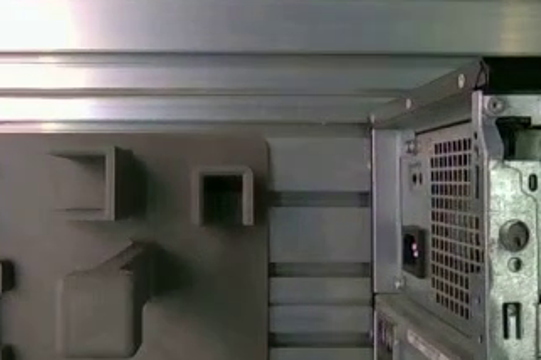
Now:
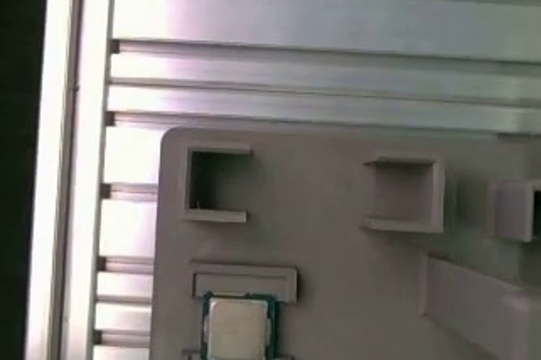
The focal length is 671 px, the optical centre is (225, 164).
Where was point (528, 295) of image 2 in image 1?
[74, 274]
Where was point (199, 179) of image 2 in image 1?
out of view
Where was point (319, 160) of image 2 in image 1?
[28, 157]
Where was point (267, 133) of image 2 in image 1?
out of view
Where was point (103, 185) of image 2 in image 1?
out of view
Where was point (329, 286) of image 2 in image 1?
[42, 277]
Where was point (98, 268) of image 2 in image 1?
out of view
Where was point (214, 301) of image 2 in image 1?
out of view
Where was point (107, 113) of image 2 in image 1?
out of view
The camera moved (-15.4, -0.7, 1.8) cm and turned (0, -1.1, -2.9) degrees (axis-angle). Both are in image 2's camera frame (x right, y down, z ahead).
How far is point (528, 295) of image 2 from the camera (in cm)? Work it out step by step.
Same point in image 1: (74, 274)
Lens distortion: small
With the camera's turn undone = (74, 274) rotated by (0, 1.1, 2.9) degrees = (82, 266)
Disparity in x = 82 - 528 = -446 px
Pixels from centre = 82 - 225 = -143 px
Depth = (focal length · move right - pixels from centre · move ahead) / disparity = (671 · (-15.4) - (-143) · 1.8) / (-446) = (-10333.4 - (-257.4)) / (-446) = -10076 / (-446) = 22.6 cm
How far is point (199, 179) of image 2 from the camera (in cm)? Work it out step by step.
Same point in image 1: out of view, so can't triangulate
Estimated depth ≈ 35.2 cm
